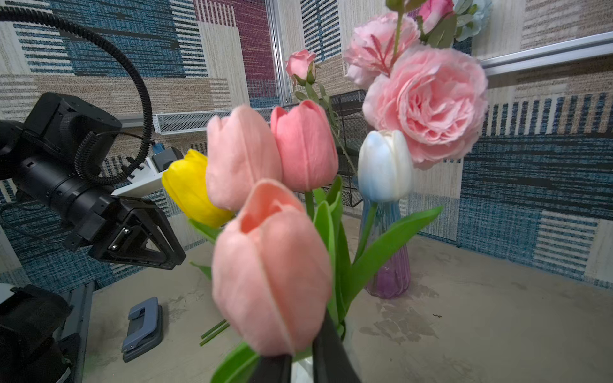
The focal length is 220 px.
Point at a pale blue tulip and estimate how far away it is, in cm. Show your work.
Position in the image: (384, 162)
Edges: (358, 166), (412, 166)
Apparent size = 412 - 358 = 54 px
True size ≈ 3.2 cm
Distance from the camera = focal length * true size / apparent size = 220 * 3.2 / 54 = 13.0 cm
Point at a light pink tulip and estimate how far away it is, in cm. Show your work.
Position in the image: (243, 153)
Edges: (206, 167), (276, 147)
Apparent size = sqrt((276 - 206)^2 + (167 - 147)^2) = 73 px
True size ≈ 3.2 cm
Distance from the camera = focal length * true size / apparent size = 220 * 3.2 / 73 = 9.6 cm
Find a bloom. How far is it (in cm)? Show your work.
Position in the image: (184, 182)
Edges: (178, 160), (218, 226)
Apparent size = sqrt((218 - 178)^2 + (226 - 160)^2) = 77 px
True size ≈ 4.0 cm
Distance from the camera = focal length * true size / apparent size = 220 * 4.0 / 77 = 11.4 cm
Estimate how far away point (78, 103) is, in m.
0.268
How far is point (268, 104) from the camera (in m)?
0.891
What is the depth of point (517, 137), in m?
0.442
